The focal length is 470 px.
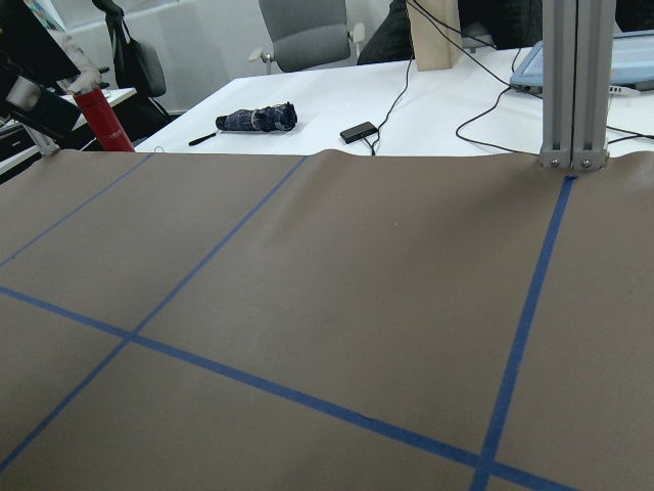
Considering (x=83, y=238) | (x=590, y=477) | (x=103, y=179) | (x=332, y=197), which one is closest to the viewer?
(x=590, y=477)

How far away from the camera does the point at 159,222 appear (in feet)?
2.447

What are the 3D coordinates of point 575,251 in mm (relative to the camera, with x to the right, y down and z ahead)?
(240, 7, 455)

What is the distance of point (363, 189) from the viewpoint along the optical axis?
2.143ft

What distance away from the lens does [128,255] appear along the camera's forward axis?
0.692 m

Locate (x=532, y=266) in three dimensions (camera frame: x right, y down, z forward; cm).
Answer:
(19.9, 2.2, 45.6)

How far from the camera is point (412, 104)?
1.087 meters

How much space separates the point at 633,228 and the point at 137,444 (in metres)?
0.508

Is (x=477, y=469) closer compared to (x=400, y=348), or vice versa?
(x=477, y=469)

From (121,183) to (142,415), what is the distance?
1.957 feet

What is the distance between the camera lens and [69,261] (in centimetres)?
72.8

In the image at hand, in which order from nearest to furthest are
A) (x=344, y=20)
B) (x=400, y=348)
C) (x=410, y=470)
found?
(x=410, y=470) < (x=400, y=348) < (x=344, y=20)

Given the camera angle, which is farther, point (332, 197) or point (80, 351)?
point (332, 197)

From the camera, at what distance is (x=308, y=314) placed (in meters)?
0.491

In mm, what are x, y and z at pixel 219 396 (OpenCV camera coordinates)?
(-100, 142, 438)

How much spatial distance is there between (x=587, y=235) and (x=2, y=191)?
1.189 m

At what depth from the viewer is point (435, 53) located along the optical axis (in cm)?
118.5

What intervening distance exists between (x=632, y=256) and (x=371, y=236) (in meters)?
0.263

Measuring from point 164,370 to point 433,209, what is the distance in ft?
1.163

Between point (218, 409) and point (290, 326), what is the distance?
10.6 centimetres

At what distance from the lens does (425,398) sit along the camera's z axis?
1.242 feet

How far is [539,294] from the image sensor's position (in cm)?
42.8

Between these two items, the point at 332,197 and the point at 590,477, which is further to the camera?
the point at 332,197
